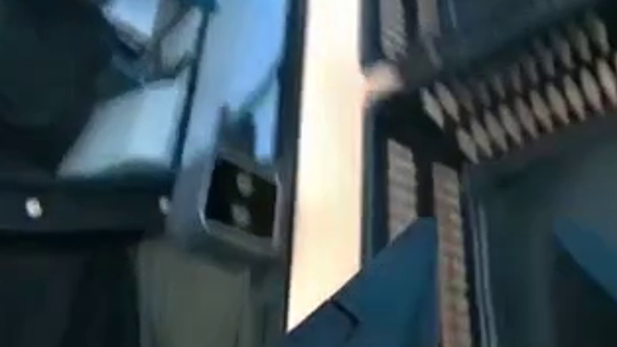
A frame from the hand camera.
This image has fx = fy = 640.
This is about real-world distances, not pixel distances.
the point at <568, 316> to the point at <117, 119> straight line: 70.8 centimetres
the point at <371, 188> to the point at <282, 46> straight line: 22.4 centimetres
the point at <227, 144> to the point at <525, 229> straight line: 16.3 centimetres
depth offset the point at <117, 119> relative to the point at <282, 46>: 31.8 centimetres
the point at <371, 188> distance to camera: 22.9 centimetres
depth reading for the point at <525, 229>: 23.0 centimetres
the point at <412, 101> camera range: 24.0 centimetres
